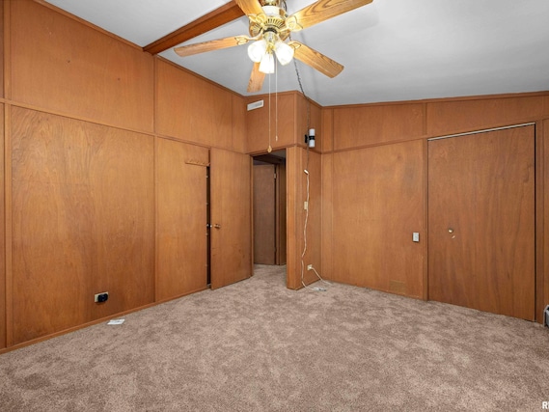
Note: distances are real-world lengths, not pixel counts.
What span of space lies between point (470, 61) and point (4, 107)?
4111mm

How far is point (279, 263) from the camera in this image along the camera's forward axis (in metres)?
5.53

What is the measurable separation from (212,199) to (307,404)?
2751 mm

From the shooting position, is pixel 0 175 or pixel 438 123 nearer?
pixel 0 175

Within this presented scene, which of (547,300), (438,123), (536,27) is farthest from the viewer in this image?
(438,123)

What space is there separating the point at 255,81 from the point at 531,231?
129 inches

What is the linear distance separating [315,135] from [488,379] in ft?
10.9

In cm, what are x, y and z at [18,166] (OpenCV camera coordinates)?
(-220, -34, 224)

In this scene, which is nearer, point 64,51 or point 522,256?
point 64,51

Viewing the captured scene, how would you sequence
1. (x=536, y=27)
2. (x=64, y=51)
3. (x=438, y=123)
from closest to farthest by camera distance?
(x=536, y=27) < (x=64, y=51) < (x=438, y=123)

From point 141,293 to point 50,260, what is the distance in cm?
99

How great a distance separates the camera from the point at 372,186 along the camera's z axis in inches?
157

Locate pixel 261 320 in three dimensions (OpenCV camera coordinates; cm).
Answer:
(-14, 123, 289)

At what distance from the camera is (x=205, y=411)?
163 cm

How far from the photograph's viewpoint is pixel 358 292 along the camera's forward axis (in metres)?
3.83

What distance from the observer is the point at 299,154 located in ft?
12.9

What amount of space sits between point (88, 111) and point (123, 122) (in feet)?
1.14

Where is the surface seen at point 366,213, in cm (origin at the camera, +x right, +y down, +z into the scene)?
(135, 11, 406)

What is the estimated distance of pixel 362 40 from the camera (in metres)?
2.47

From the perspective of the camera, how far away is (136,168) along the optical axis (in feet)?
9.97

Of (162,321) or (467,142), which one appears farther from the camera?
(467,142)

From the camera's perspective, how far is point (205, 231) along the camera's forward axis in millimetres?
3783

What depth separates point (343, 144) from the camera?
425cm
